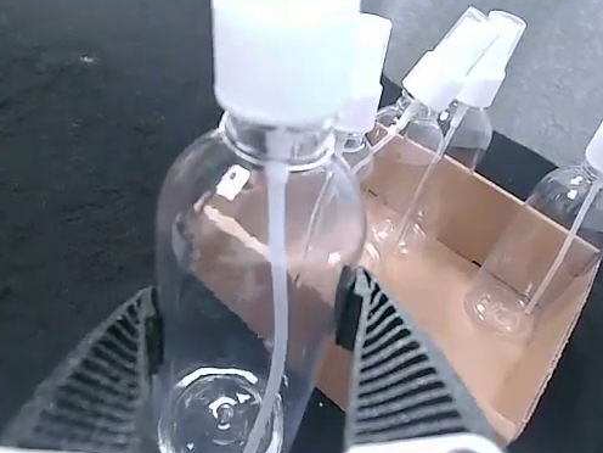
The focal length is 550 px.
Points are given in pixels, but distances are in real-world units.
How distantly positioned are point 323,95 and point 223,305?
1.94 inches

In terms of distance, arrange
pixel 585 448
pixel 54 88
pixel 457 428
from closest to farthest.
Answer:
pixel 457 428
pixel 585 448
pixel 54 88

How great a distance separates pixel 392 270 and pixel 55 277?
6.94 inches

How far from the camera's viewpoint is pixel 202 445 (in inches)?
5.43

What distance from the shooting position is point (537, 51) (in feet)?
1.718

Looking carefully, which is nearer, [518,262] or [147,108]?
[518,262]

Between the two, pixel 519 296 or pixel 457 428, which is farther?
pixel 519 296

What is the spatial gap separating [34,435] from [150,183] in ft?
0.804

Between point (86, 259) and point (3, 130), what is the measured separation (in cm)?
11.7

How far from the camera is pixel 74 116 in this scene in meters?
0.348

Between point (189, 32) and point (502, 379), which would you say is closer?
point (502, 379)

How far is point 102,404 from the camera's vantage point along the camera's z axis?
0.097m

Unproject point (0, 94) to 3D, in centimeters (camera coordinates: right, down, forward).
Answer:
(-19.5, -8.6, 34.8)

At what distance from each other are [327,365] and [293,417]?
0.096m

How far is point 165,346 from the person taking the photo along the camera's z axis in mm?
125

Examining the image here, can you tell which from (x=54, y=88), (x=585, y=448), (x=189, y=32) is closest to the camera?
(x=585, y=448)

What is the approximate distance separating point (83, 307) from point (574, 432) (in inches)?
9.17

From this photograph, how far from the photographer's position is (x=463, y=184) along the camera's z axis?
1.029ft

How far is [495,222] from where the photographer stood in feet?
1.043

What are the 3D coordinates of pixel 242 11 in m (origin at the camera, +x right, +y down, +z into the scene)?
(-0.009, -0.031, 0.078)

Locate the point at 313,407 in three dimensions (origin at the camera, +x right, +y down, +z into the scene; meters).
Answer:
(0.005, 0.078, 0.243)

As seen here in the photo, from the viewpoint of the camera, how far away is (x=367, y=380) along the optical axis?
0.101 meters

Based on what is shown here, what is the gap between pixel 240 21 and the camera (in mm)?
79
